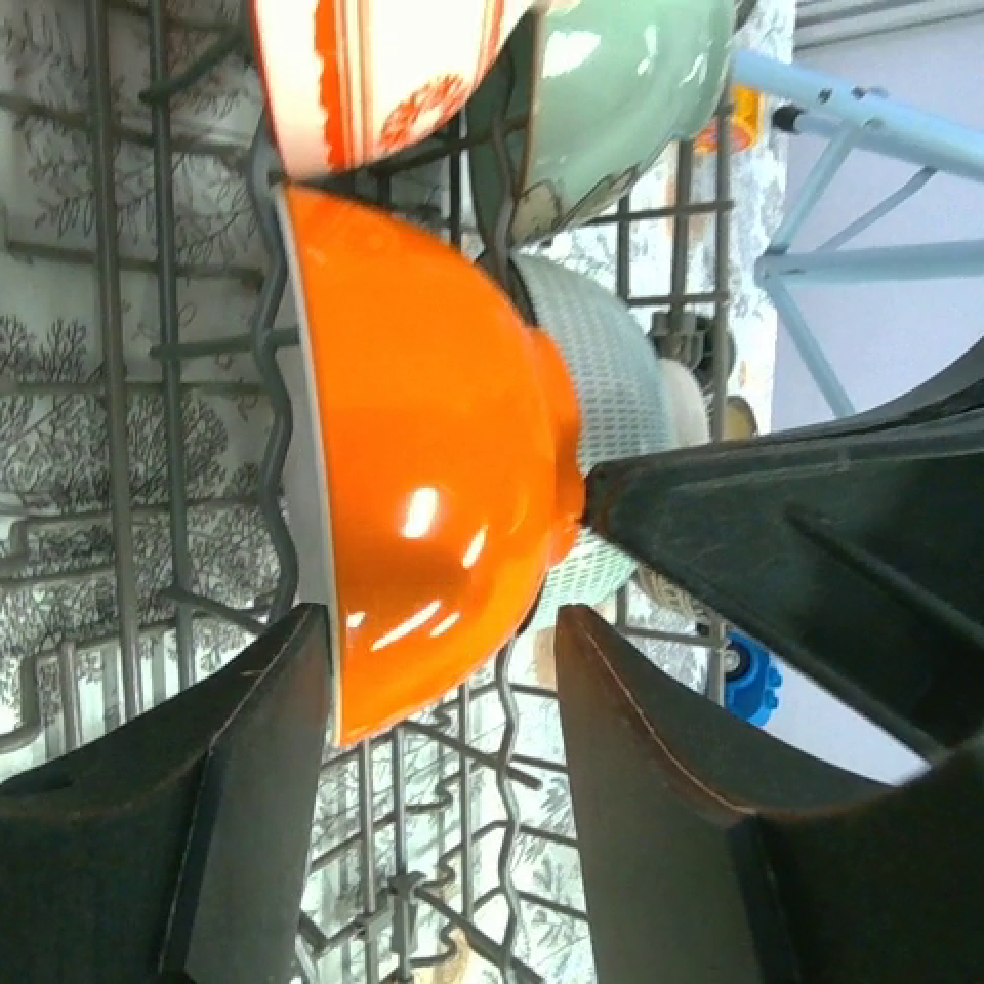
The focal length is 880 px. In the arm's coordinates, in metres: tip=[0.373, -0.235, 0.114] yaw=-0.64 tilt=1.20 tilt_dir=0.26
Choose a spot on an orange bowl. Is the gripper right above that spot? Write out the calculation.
Orange bowl: at (433, 476)
Going straight down, the gripper lands at: (417, 608)
Error right in the picture ≈ 0.000 m
Error up in the picture ≈ 0.024 m
Picture right, in the arm's axes = (cos(yaw), sin(yaw)) = (cos(-0.64), sin(-0.64)) = (0.802, -0.597)
Picture up, in the arm's axes = (-sin(yaw), cos(yaw)) = (0.597, 0.802)
Move = error right × picture right + error up × picture up = 0.000 × (0.802, -0.597) + 0.024 × (0.597, 0.802) = (0.014, 0.019) m
New position = tip + move = (0.373, -0.235) + (0.014, 0.019) = (0.387, -0.216) m
Distance to move = √(0.014² + 0.019²) = 0.024 m
Lined up (within 0.02 m)? 0.024 ≥ 0.02, so no
